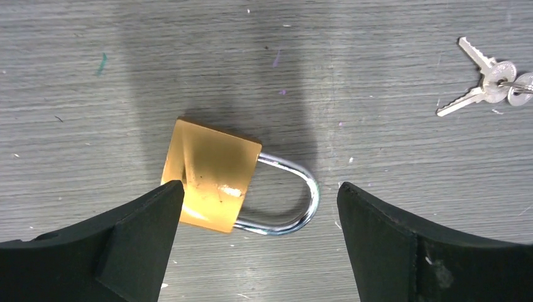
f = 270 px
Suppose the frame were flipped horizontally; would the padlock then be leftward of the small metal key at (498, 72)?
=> no
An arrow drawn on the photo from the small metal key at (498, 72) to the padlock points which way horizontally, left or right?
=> left
